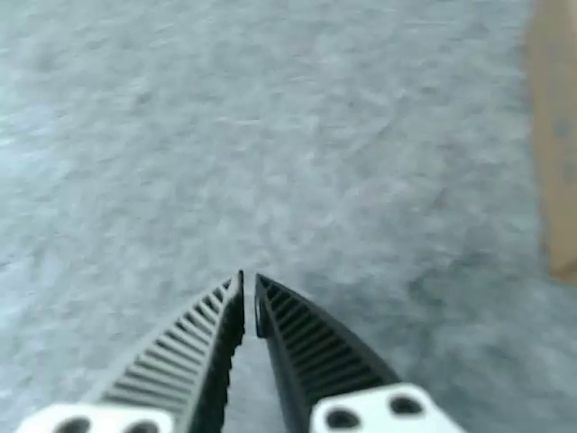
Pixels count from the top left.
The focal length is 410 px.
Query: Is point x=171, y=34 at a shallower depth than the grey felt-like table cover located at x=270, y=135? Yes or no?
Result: no
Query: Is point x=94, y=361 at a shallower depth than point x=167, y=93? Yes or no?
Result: yes
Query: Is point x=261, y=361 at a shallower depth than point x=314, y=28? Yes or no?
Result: yes
